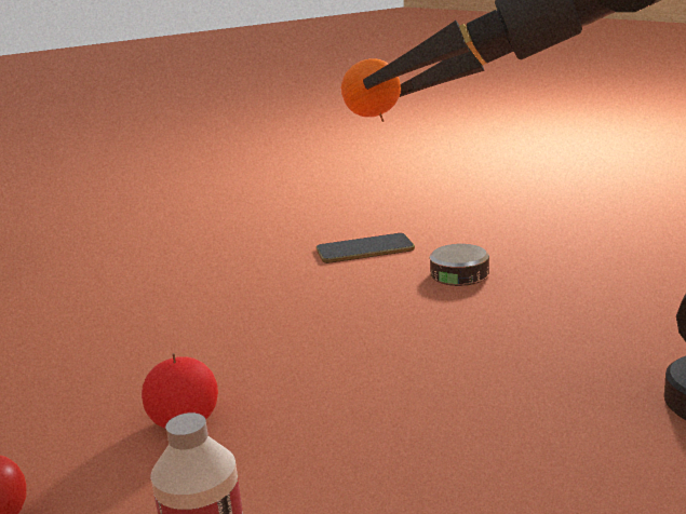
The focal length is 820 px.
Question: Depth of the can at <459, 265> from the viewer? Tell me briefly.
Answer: I'd say 1.139 m.

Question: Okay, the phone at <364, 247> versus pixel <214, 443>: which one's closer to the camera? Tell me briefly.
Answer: Pixel <214, 443>, I think.

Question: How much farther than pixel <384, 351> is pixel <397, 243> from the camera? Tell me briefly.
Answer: 0.322 m.

